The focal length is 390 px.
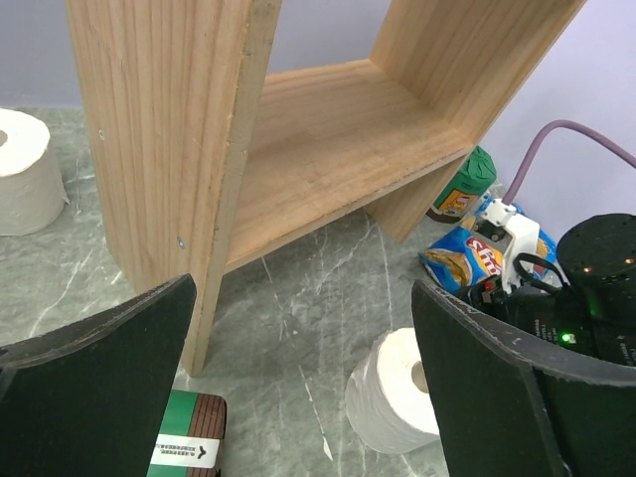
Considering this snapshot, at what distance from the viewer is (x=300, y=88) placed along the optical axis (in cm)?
45.0

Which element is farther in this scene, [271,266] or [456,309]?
[271,266]

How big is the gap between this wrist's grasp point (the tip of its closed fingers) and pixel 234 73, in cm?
9.2

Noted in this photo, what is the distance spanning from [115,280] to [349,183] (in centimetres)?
30.9

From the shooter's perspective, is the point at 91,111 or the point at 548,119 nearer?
the point at 91,111

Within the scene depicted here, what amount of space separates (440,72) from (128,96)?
0.39 meters

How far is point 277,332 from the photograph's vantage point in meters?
0.49

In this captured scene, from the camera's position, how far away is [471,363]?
91 mm

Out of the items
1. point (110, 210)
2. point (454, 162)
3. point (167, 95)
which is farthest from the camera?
point (454, 162)

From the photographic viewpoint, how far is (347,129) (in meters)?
0.43

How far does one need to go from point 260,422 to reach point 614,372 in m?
0.41

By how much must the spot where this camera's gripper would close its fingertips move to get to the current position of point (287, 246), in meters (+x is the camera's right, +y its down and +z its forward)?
(-0.037, -0.009, 0.430)

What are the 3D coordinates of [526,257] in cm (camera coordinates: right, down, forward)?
(18.2, 1.5, 33.7)

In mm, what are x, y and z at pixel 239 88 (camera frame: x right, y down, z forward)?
(-32, -64, 163)

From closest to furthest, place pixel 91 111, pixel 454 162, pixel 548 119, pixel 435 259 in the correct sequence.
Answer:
pixel 91 111
pixel 454 162
pixel 435 259
pixel 548 119

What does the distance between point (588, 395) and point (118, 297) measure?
49.0 cm

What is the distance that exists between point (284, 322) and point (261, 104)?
10.49 inches

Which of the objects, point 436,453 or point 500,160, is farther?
point 500,160

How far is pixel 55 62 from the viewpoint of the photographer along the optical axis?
0.57m

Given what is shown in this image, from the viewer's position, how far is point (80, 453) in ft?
0.26

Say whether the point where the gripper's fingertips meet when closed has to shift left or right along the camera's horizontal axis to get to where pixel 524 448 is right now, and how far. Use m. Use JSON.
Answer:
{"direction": "right", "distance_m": 0.043}

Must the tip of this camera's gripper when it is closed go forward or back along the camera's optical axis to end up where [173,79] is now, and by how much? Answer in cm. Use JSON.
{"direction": "forward", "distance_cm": 5.0}

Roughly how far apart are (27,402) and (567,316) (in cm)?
34.0

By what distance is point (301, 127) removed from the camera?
405 mm

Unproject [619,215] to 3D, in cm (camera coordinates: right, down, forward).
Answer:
(20.2, -1.7, 25.6)

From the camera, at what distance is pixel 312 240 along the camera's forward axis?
602 millimetres

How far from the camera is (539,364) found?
2.76 inches
